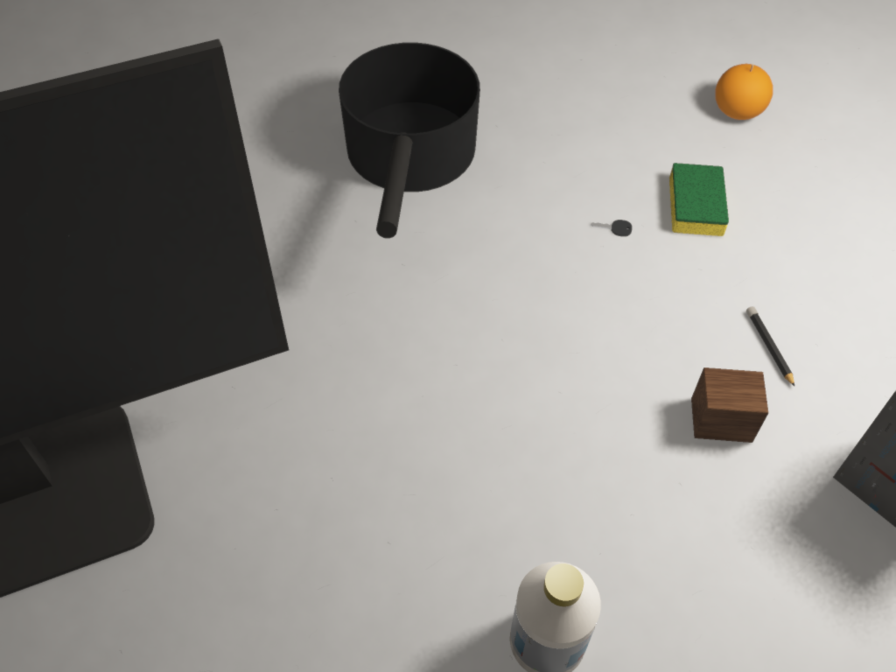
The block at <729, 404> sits 924mm from the camera.
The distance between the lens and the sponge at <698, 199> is 1130mm.
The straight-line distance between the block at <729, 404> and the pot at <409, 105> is 596mm.
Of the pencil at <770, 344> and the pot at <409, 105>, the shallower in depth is the pencil.
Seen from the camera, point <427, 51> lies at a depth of 1195mm.
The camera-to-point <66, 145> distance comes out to 623mm.
